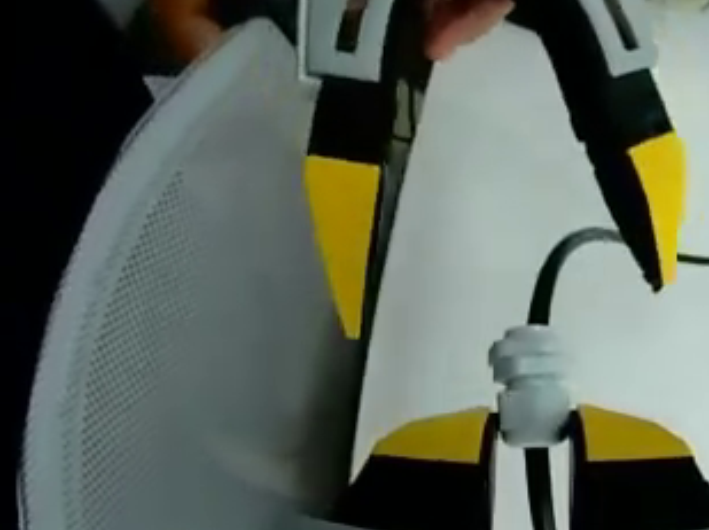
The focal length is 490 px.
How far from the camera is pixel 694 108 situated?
355 millimetres

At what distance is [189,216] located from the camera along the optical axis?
10.79 inches

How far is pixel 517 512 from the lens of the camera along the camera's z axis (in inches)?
10.35

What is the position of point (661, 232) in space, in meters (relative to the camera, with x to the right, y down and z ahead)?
(0.095, -0.008, 0.129)

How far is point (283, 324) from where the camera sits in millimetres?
325

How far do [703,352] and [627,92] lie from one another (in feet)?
0.81

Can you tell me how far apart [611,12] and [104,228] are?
253 millimetres

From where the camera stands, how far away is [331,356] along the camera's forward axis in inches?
13.73

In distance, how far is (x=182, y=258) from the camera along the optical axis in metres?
0.27

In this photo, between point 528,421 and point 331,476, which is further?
point 331,476

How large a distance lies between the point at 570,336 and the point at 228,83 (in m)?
0.27

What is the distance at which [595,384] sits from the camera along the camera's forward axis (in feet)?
0.93

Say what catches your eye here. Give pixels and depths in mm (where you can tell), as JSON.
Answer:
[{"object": "gland", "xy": [533, 388], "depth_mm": 111}, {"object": "white mesh chair", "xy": [198, 297]}]

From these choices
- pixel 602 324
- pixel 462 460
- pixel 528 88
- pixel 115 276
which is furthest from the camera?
pixel 528 88

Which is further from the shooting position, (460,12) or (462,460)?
(460,12)

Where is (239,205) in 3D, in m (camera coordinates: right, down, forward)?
(-0.073, -0.034, 0.298)

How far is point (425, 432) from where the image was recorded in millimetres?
98

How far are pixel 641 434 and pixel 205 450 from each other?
26.1 centimetres
